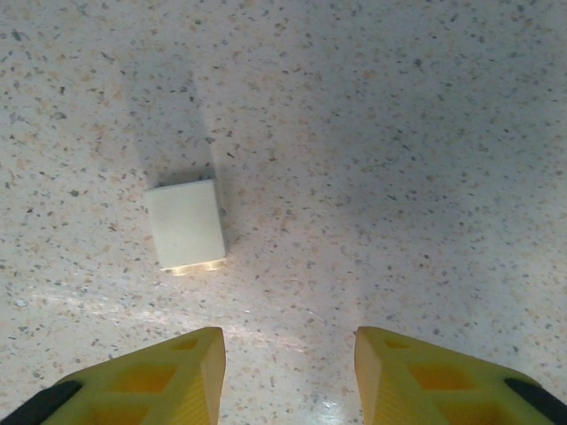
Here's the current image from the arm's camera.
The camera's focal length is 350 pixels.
Question: Is the small cream plastic building brick within a radius of 20 centimeters around the gripper fingertips?
Answer: Yes

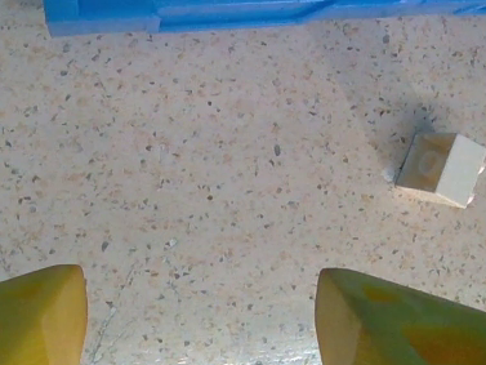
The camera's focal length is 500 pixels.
Question: Is the small white brick within a radius of 30 centimeters around the gripper fingertips?
Answer: Yes

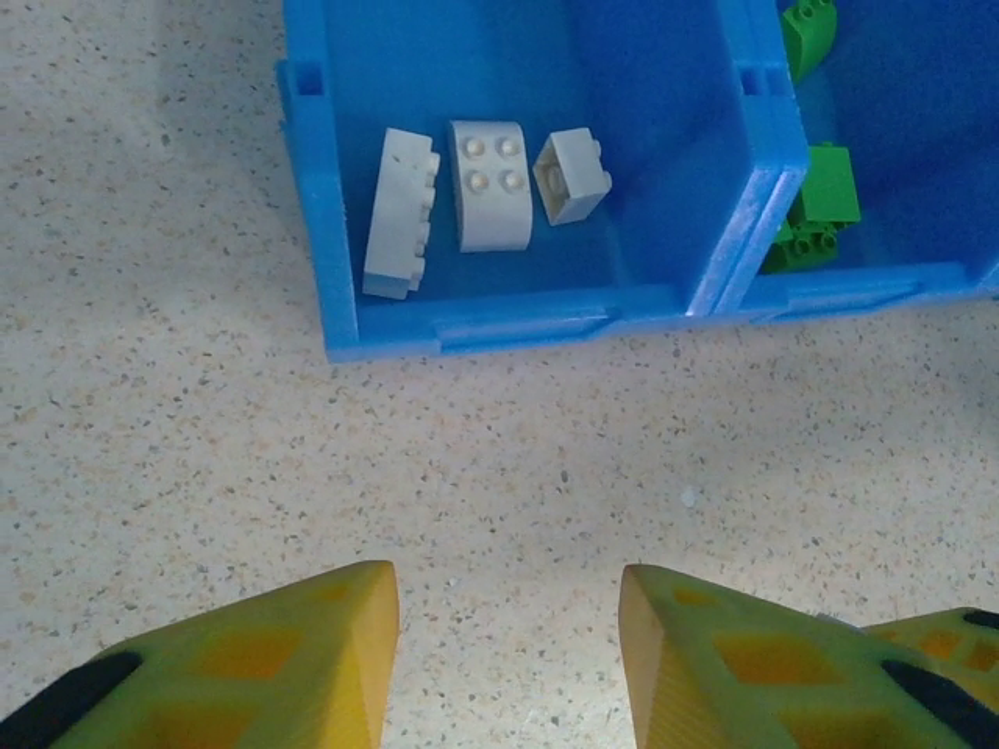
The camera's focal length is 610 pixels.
Question: Is the blue tray near (514, 320) within a radius of 30 centimeters around the gripper fingertips?
Answer: Yes

